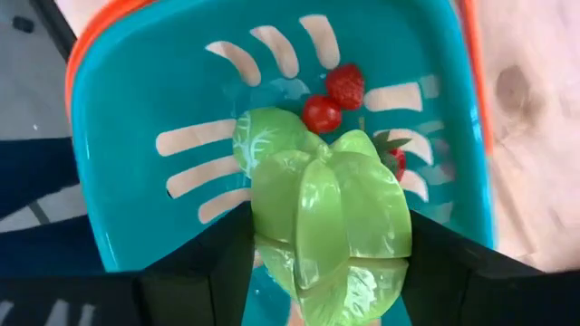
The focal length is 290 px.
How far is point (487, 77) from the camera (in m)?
0.171
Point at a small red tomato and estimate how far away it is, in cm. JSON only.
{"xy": [321, 114], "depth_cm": 18.0}
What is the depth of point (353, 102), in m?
0.176
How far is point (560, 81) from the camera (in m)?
0.164
